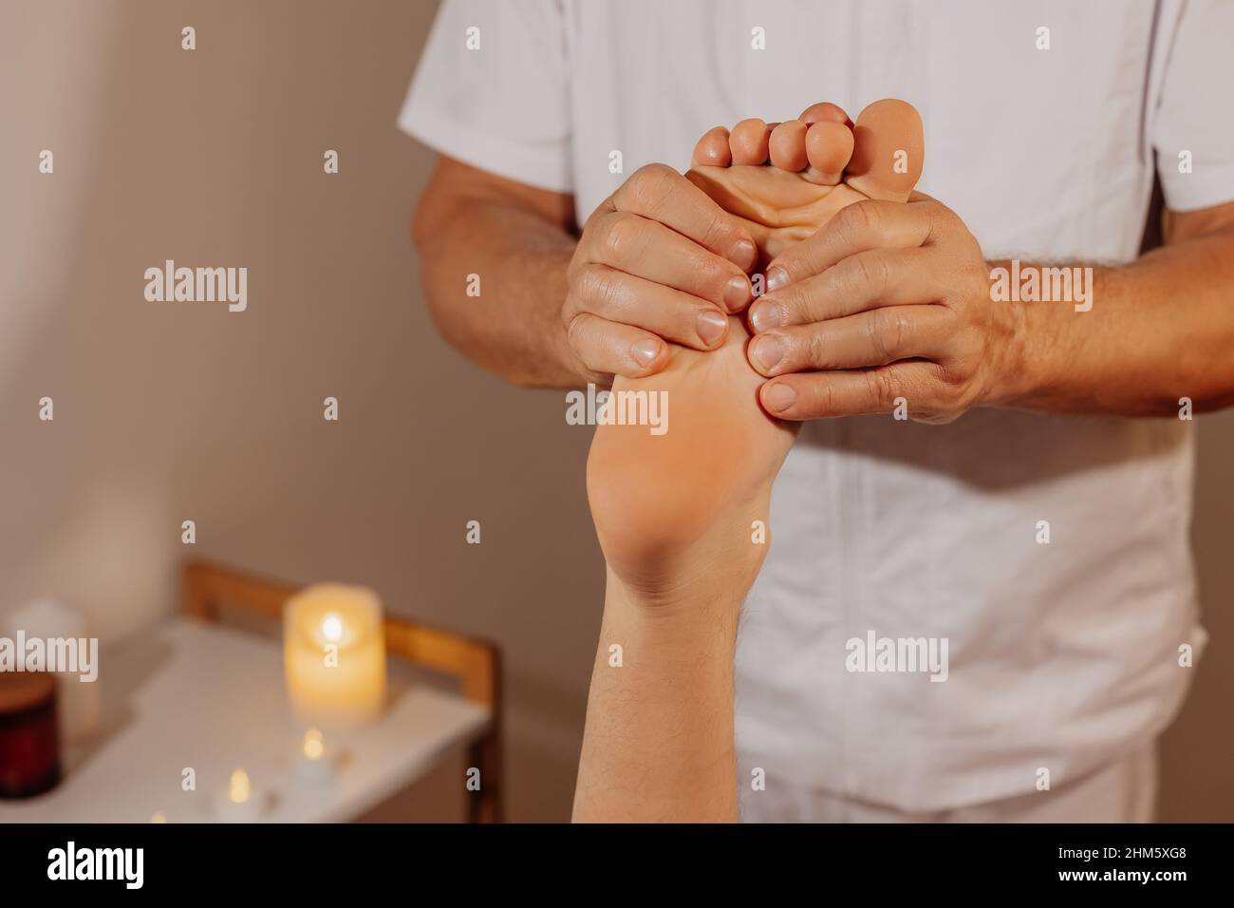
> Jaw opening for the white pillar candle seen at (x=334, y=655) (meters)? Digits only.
0.07
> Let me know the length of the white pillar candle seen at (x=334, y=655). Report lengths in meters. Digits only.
0.10
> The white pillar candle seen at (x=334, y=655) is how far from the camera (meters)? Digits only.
1.35
